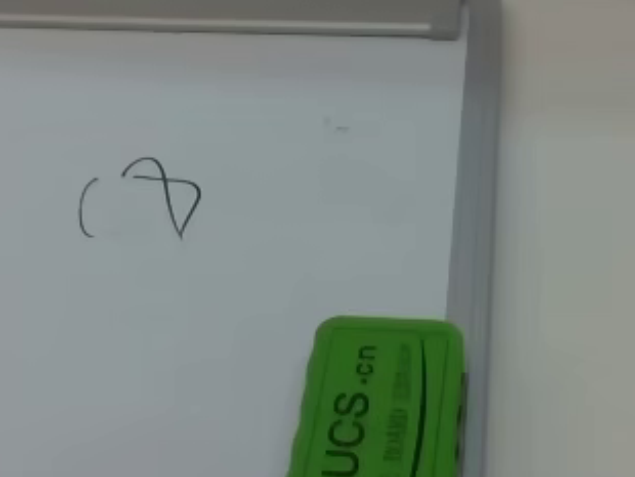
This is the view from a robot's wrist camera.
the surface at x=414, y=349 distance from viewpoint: 456 mm
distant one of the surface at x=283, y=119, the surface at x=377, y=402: the surface at x=283, y=119
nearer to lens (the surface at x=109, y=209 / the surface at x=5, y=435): the surface at x=5, y=435
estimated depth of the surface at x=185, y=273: 520 mm
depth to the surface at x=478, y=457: 440 mm
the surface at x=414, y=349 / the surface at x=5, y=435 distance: 156 mm
